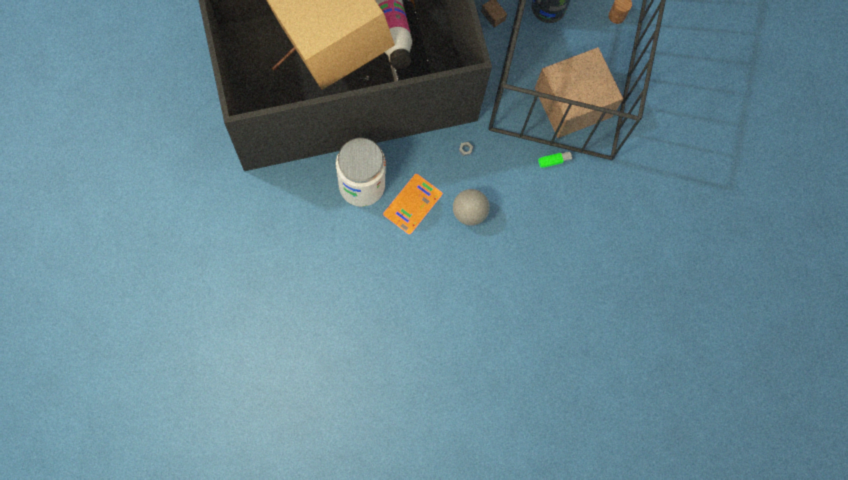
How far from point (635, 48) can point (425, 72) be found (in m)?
0.354

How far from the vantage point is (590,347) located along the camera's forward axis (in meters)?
1.608

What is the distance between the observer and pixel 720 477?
1570 millimetres

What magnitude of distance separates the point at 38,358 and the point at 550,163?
0.836 m

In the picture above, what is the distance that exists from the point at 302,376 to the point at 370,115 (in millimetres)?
403

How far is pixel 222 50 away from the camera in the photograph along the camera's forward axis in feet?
5.469

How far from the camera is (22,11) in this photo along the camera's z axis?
66.89 inches

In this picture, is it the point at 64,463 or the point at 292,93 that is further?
the point at 292,93

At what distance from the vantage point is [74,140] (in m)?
1.651

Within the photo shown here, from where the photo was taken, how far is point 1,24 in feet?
5.552

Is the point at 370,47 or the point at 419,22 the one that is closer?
the point at 370,47

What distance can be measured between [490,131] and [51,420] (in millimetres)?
801

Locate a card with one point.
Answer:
[412, 204]

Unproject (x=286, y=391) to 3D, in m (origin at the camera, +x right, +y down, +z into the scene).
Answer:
(-0.206, 0.227, 1.573)

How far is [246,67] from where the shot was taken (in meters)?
1.690

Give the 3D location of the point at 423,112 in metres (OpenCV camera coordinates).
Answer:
(-0.001, -0.193, 1.587)

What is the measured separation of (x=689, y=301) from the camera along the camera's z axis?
5.355 ft

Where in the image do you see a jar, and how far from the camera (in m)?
(361, 171), 1.520 m
